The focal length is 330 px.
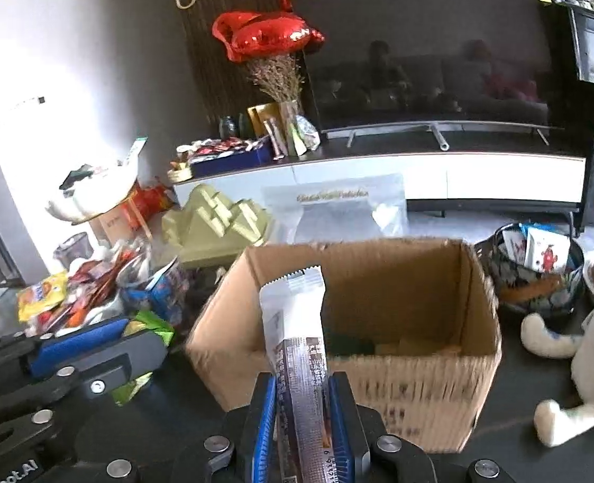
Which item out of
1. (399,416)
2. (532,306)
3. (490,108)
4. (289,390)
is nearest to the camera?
(289,390)

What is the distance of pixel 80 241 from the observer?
5.944ft

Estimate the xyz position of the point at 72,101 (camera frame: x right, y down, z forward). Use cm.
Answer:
(-169.8, -115.7, 190.4)

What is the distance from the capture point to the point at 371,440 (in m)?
0.07

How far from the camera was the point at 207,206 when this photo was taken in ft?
1.59

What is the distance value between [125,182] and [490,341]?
553 mm

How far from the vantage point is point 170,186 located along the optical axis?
2.84m

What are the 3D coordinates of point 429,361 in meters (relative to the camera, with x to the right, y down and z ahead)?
(0.081, 0.071, 0.176)

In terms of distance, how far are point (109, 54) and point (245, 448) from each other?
3.16m

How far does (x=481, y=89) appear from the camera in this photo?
122.9 centimetres

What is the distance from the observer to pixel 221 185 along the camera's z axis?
1.51 metres

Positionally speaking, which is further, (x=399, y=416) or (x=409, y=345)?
(x=409, y=345)

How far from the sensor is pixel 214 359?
22.9 centimetres

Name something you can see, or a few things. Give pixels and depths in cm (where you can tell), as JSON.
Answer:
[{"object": "cardboard box", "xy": [402, 395], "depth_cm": 19.8}, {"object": "green packet", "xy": [151, 324]}, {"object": "TV cabinet", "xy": [455, 173], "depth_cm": 119.4}]

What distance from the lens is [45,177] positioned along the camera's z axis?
175.6cm

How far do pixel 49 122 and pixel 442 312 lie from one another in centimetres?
259.2

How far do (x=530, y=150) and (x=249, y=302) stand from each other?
4.384 feet

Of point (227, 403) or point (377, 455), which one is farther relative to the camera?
point (227, 403)
